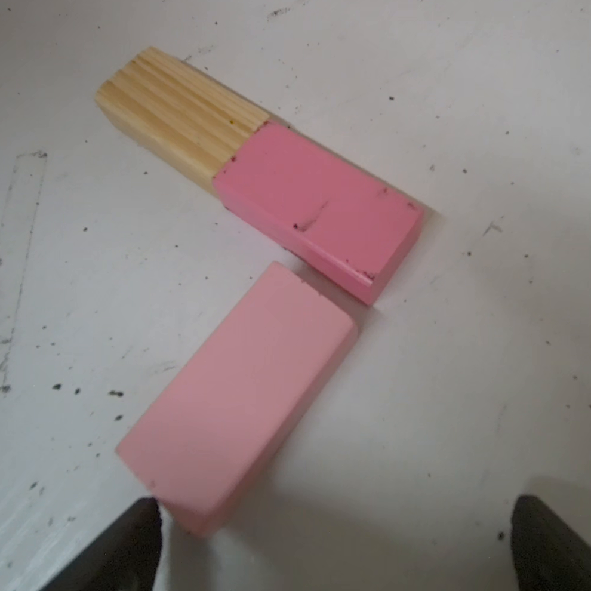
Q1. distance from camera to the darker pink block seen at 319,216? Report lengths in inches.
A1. It's roughly 4.8 in from the lens.

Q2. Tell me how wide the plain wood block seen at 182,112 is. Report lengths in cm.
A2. 3.3 cm or so.

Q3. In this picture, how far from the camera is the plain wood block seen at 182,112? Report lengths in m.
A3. Estimated at 0.140 m.

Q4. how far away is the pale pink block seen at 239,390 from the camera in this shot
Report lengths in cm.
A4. About 10.5 cm.

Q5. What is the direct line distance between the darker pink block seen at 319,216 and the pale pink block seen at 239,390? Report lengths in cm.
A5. About 5.3 cm apart.

